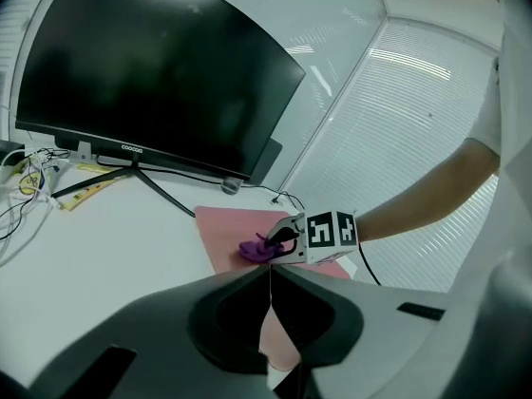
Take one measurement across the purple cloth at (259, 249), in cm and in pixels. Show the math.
Actual size ≈ 7.3 cm
Endpoints: (243, 242), (274, 256)
Size in the image = √((274 − 243)² + (256 − 242)²) = 34 px
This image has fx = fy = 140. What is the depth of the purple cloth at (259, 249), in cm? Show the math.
Distance from the camera = focal length × actual size / size in the image = 140 × 7.3 / 34 = 30.1 cm
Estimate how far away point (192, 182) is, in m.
0.453
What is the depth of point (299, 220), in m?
0.264
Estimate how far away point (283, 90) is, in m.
0.328
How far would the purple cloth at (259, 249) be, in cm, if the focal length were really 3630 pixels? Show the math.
Distance from the camera = focal length × actual size / size in the image = 3630 × 7.3 / 34 = 779.4 cm
